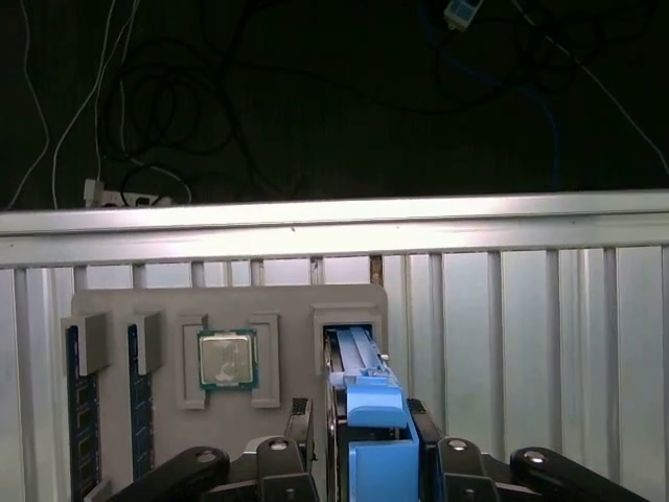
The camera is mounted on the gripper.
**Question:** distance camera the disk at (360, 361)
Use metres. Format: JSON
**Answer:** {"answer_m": 0.178}

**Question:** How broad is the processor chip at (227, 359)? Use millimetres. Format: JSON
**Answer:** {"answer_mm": 37}

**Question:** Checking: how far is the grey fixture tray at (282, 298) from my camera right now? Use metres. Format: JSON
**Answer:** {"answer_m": 0.270}

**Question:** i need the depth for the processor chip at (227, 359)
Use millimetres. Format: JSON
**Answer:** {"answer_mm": 257}

